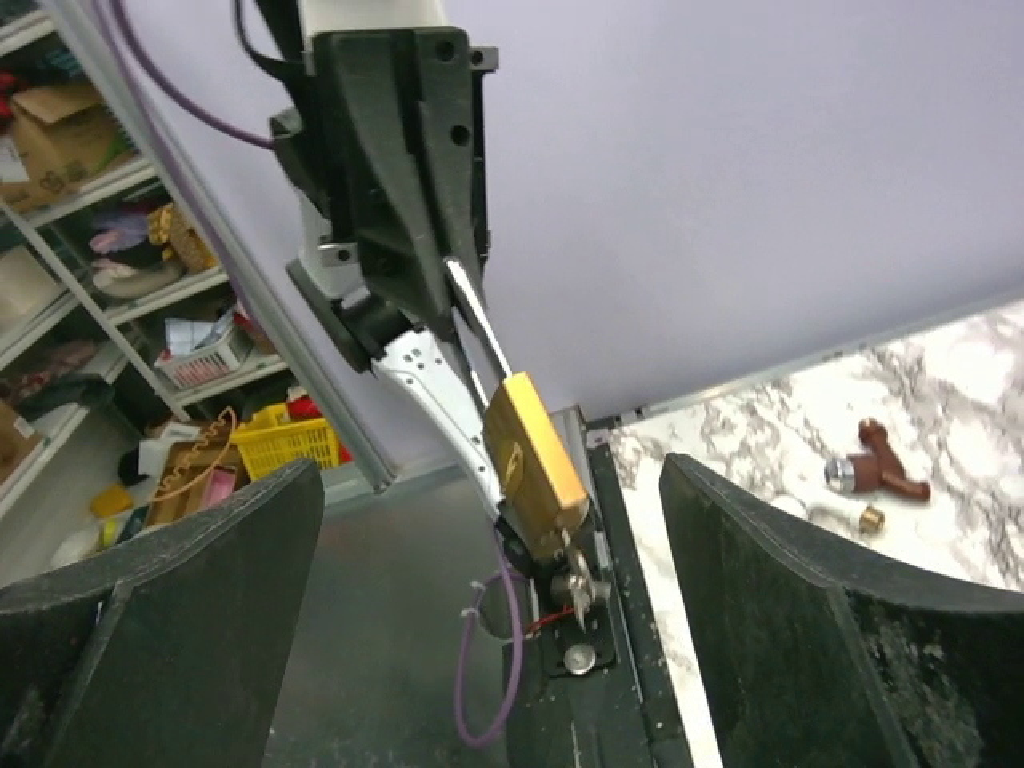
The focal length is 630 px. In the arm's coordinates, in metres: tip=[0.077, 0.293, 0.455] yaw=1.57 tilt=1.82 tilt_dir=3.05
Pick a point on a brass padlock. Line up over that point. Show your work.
Brass padlock: pixel (541, 487)
Where the gripper would land: below the image
Offset right in the image ~ 0.004 m
Offset up in the image ~ 0.025 m
Image right, in the arm's axes = (cos(yaw), sin(yaw)) = (cos(1.57), sin(1.57)) = (0.001, 1.000)
Image up, in the arm's axes = (-sin(yaw), cos(yaw)) = (-1.000, 0.001)
Move = offset right * image right + offset up * image up = 0.004 * (0.001, 1.000) + 0.025 * (-1.000, 0.001) = (-0.025, 0.004) m
Target = tip + move = (0.077, 0.293) + (-0.025, 0.004) = (0.052, 0.297) m
Distance to move = sqrt((-0.025)**2 + 0.004**2) = 0.025 m
Already lined up (within 0.02 m)? 0.025 >= 0.02, so no
